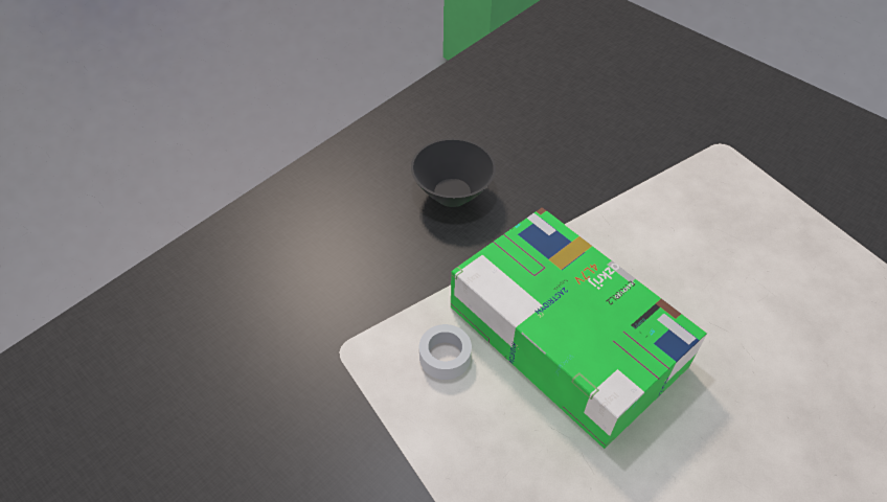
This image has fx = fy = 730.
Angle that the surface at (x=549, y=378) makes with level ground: 90°
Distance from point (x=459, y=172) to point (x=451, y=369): 0.261 meters
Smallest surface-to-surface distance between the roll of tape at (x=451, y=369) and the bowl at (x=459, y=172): 0.145 meters
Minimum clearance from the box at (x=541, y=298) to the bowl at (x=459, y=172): 0.068 meters
